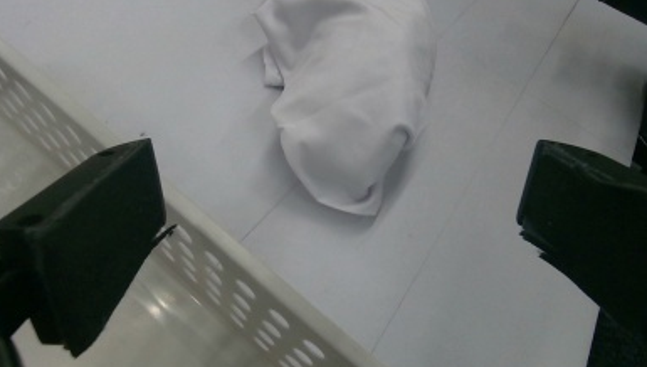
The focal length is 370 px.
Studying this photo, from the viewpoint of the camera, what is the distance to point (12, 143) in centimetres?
20.2

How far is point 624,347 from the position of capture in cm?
22.1

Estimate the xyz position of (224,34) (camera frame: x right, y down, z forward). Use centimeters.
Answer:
(-7.9, -11.8, 29.0)

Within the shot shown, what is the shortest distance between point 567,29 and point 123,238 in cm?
50.0

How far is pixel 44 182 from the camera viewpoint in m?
0.194

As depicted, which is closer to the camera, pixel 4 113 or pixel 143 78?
pixel 4 113

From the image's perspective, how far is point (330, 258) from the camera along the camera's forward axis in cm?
21.2

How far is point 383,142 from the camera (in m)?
0.196

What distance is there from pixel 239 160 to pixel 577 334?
23.5 cm

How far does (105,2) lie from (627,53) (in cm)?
52.9

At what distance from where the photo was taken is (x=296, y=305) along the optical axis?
11.1 centimetres

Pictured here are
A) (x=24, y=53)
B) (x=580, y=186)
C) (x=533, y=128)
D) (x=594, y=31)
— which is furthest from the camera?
(x=594, y=31)

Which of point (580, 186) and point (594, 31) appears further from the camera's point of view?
point (594, 31)

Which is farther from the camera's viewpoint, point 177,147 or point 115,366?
point 177,147

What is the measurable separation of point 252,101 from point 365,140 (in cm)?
10.3

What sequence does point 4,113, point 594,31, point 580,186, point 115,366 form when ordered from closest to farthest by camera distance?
point 580,186 → point 115,366 → point 4,113 → point 594,31

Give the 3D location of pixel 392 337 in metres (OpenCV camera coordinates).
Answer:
(0.037, 0.083, 0.197)

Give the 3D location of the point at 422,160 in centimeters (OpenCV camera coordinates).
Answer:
(7.2, -1.6, 26.6)

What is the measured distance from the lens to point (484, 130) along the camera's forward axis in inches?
11.78

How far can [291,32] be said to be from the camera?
0.253 metres

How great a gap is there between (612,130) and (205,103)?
0.358m

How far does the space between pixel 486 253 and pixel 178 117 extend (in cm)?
22.1

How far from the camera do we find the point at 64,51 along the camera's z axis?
0.812 ft
